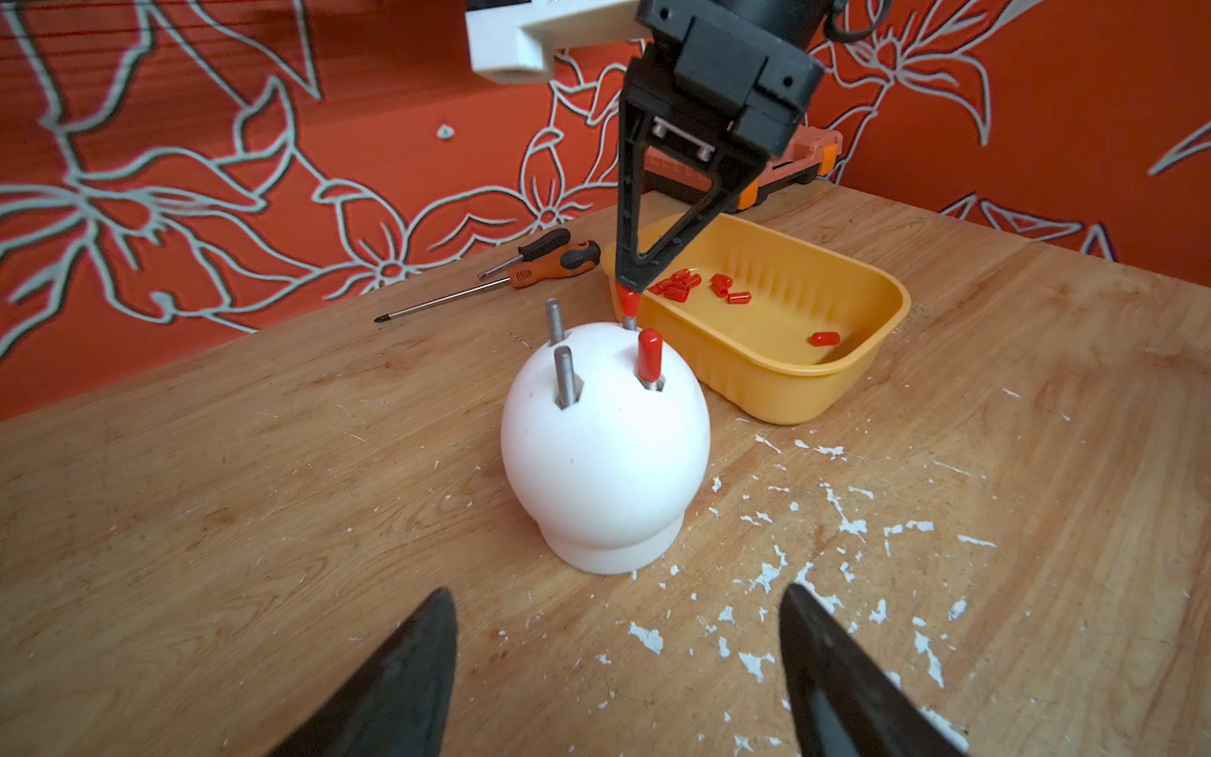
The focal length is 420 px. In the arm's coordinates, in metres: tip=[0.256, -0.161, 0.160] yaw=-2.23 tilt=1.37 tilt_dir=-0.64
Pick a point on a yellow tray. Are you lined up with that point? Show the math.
Yellow tray: at (830, 295)
Spot straight below the gripper: below the image
Error right in the image ≈ 0.195 m
Error up in the image ≈ 0.305 m
Image right, in the arm's axes = (cos(yaw), sin(yaw)) = (cos(-2.23), sin(-2.23)) = (-0.612, -0.790)
Image up, in the arm's axes = (-sin(yaw), cos(yaw)) = (0.790, -0.612)
Move = error right × image right + error up × image up = 0.195 × (-0.612, -0.790) + 0.305 × (0.790, -0.612) = (0.122, -0.341) m
Target = tip + move = (0.256, -0.161) + (0.122, -0.341) = (0.378, -0.502) m
Distance to move = √(0.122² + (-0.341)²) = 0.362 m
Lined up (within 0.02 m)? 0.362 ≥ 0.02, so no
